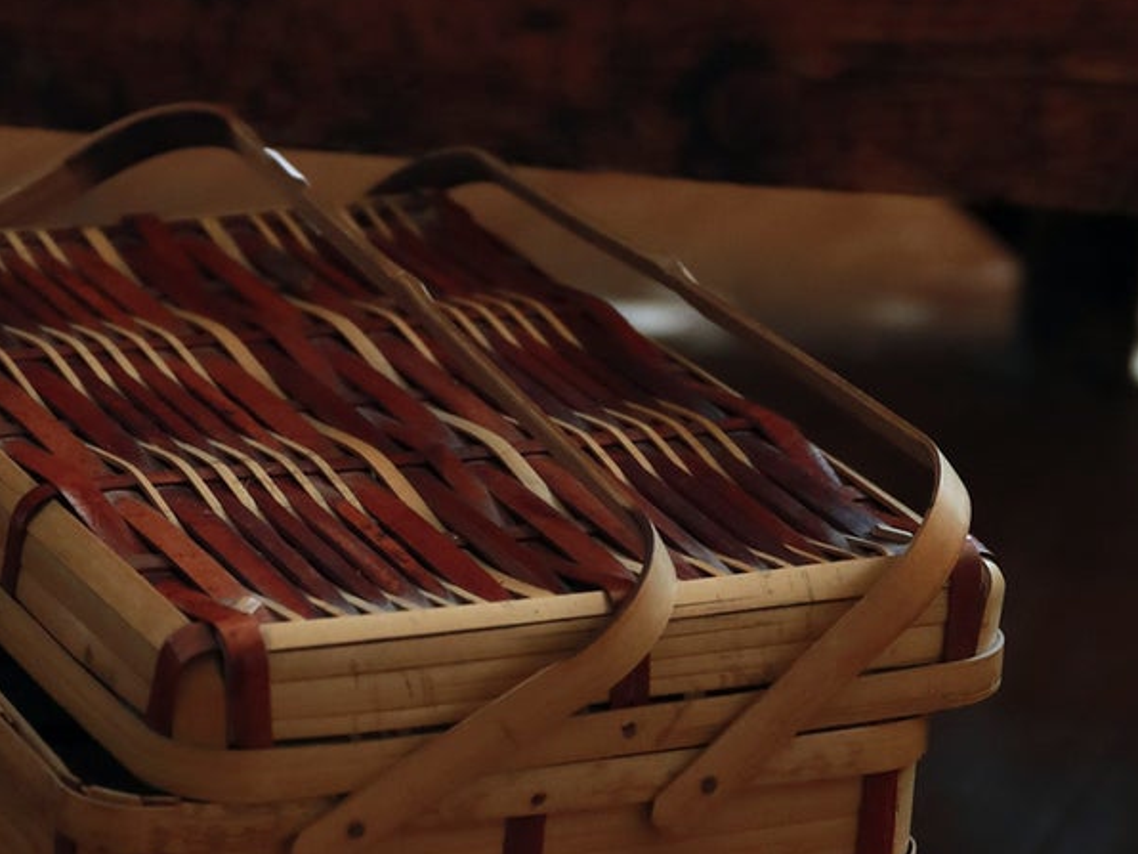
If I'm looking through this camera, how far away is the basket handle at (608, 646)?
1.29 m

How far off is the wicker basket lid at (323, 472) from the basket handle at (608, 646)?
0.11 m

